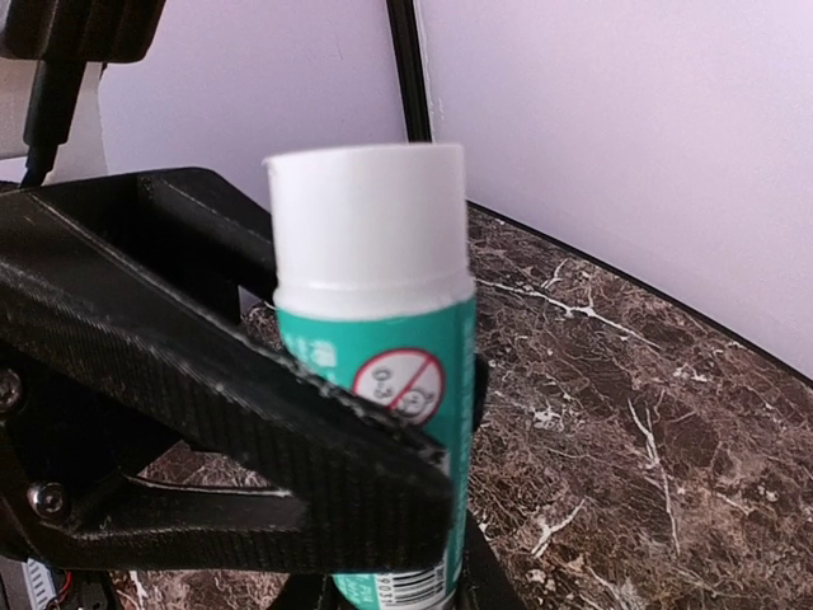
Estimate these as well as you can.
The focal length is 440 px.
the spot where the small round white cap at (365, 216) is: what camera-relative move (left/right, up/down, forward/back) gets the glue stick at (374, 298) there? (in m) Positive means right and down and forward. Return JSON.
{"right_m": -0.001, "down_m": -0.008, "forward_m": -0.001}
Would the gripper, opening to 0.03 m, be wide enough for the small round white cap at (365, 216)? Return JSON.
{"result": true}
